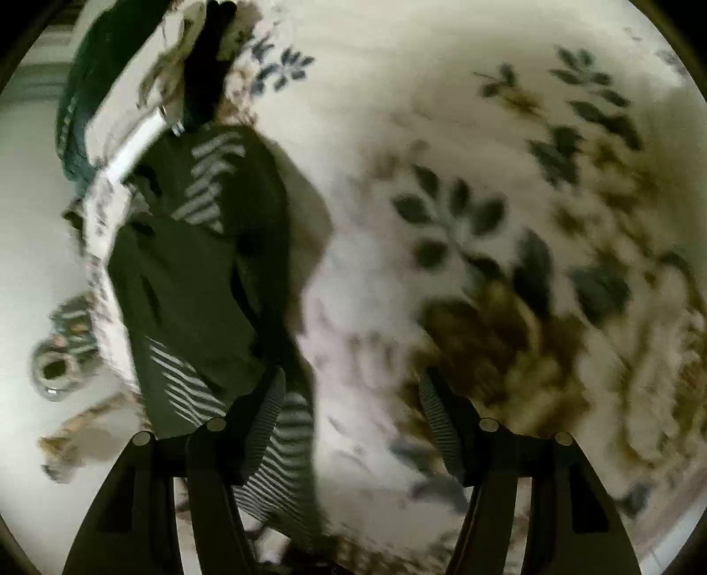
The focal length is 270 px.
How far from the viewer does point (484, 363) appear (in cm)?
15.3

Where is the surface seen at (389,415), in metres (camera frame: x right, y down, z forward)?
(0.030, 0.087, 0.193)

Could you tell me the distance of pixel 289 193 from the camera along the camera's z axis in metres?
0.198

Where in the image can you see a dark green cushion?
(84, 102)

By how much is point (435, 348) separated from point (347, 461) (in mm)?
144

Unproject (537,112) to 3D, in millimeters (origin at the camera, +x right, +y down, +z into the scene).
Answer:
(114, -116, 105)

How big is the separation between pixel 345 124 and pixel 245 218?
4.27 inches

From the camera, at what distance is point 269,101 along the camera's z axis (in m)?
0.193

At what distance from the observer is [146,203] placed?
30.7 centimetres

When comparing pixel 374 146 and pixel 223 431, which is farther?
pixel 374 146

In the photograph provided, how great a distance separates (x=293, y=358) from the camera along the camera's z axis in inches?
8.85

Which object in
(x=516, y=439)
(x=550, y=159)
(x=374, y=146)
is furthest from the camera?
(x=374, y=146)

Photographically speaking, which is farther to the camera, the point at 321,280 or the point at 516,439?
the point at 321,280

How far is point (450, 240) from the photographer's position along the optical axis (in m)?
0.150

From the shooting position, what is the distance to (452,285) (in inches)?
6.11

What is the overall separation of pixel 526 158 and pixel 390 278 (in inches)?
4.60

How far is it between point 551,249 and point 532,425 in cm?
11.6

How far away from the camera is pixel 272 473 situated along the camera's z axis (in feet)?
0.822
